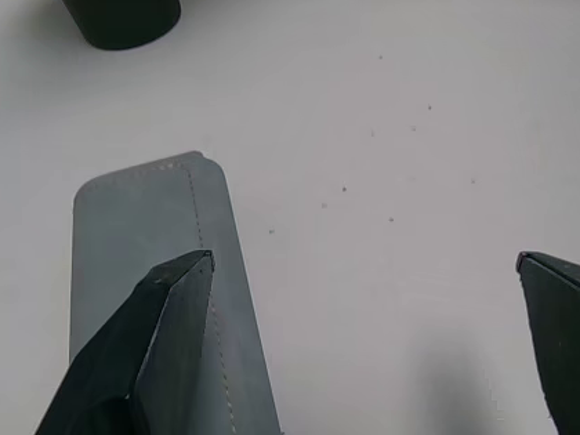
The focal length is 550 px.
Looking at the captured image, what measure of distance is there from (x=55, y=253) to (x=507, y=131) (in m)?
0.20

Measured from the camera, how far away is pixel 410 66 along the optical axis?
0.882ft

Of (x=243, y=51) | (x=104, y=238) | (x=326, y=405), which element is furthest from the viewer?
(x=243, y=51)

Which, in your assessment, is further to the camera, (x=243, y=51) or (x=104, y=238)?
(x=243, y=51)

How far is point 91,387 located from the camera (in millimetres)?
81

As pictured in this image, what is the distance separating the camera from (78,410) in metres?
0.08

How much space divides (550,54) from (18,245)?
0.26 metres

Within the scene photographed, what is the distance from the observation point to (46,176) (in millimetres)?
264

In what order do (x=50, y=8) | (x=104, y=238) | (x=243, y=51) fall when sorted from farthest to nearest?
(x=50, y=8) > (x=243, y=51) > (x=104, y=238)

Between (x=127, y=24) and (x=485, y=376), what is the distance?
0.853 ft

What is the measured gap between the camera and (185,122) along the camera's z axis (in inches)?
10.68

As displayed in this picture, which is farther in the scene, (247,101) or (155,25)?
(155,25)

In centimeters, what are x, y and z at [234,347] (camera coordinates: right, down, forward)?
(-1.6, 3.9, 16.4)

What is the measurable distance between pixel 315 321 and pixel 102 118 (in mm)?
167

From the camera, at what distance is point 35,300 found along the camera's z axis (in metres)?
0.22

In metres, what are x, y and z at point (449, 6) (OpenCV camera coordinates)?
(0.088, -0.117, 0.297)

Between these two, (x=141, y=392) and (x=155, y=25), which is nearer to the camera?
(x=141, y=392)

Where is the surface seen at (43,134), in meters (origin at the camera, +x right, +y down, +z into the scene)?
(-0.124, -0.042, 0.285)

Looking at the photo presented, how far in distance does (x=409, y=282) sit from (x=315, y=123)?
0.10m

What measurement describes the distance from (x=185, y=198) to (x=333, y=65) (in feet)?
0.40

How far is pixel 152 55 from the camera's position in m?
0.32

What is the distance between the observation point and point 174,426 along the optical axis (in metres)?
0.10

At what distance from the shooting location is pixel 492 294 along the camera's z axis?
0.591ft
